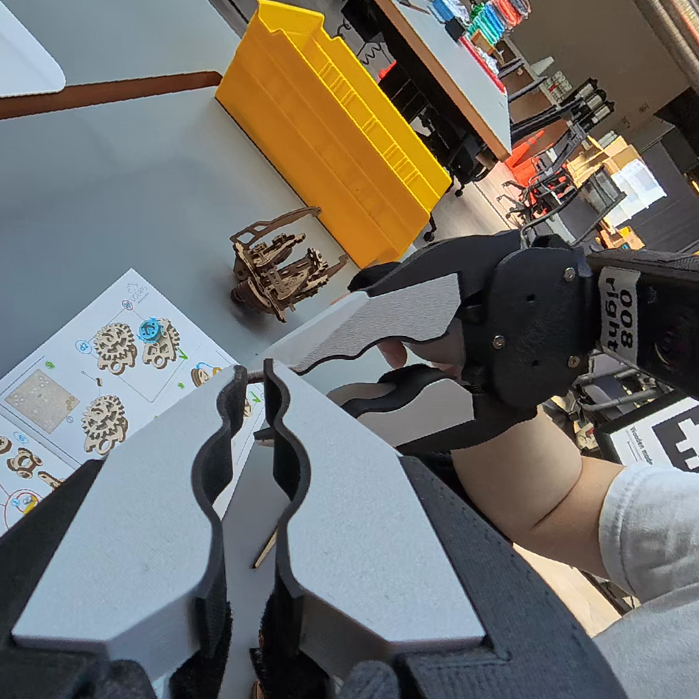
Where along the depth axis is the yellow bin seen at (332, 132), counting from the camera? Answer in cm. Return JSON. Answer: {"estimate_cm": 56.3}
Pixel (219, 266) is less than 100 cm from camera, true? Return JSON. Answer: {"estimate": true}
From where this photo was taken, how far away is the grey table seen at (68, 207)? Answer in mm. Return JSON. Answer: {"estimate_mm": 319}
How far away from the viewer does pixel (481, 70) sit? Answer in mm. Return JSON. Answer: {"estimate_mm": 2882}
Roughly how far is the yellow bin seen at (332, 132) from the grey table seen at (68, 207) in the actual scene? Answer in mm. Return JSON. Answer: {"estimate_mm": 324}
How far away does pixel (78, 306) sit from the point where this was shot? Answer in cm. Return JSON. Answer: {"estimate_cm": 28.1}
